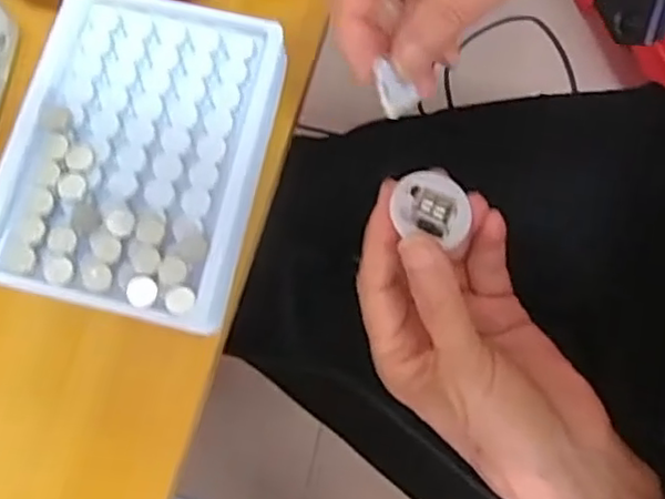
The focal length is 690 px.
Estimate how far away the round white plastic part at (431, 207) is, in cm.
28.4
